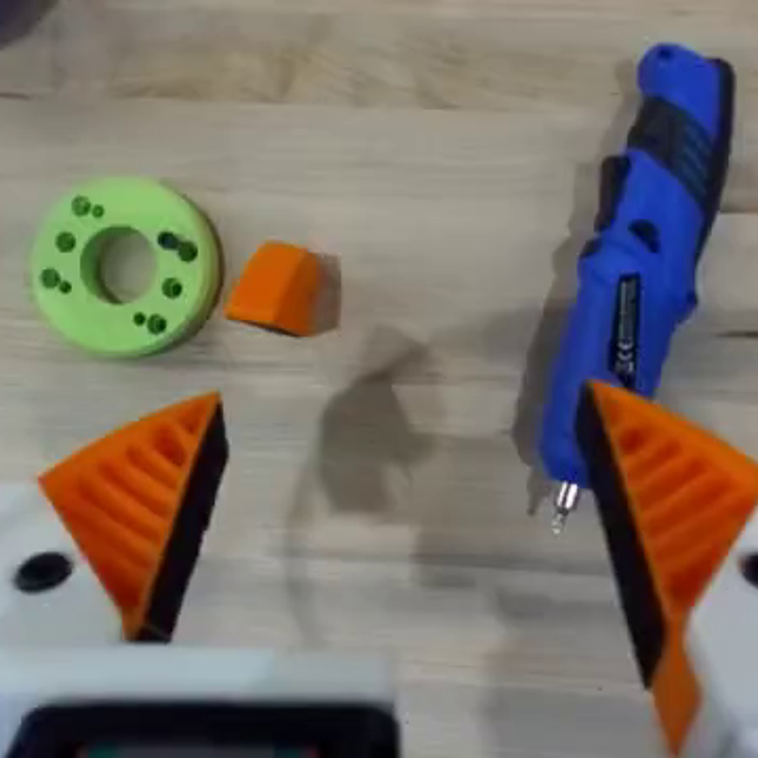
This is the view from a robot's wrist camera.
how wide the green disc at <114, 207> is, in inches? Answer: Best guess: 3.6 in.
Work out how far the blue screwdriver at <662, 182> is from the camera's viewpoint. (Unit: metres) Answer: I'd estimate 0.339 m.
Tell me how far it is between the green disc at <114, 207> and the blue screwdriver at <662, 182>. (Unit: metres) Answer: ~0.255 m
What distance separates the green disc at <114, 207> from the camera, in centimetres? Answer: Looks like 37.2 cm.
